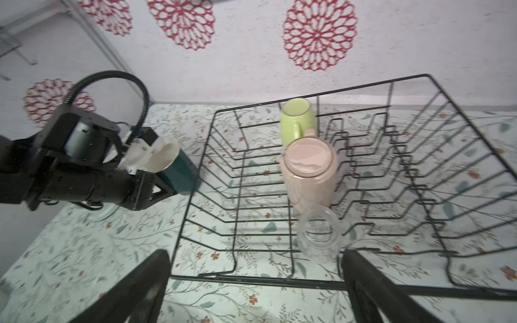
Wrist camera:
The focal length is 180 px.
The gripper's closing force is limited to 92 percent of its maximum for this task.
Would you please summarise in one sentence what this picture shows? The picture shows a black robotic gripper at a dark teal mug beside a black wire rack containing other drinkware on a floral-patterned surface.
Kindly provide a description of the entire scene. A black wire rack stands on a surface covered with a floral pattern, and it holds a yellow-green mug, a pale pink mug and a clear glass vessel. To the left of the rack, a black robotic gripper is positioned at a dark teal mug. Red and white circular lace-like decorations appear on the pale surface in the background.
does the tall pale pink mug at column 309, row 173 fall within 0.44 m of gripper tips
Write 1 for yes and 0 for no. 1
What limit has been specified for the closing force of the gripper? 92 percent of maximum
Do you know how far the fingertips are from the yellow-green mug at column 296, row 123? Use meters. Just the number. 0.285
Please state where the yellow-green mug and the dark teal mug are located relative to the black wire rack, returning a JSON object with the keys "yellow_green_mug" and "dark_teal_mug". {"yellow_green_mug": "in the black wire rack", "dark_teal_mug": "outside the black wire rack, next to its left side"}
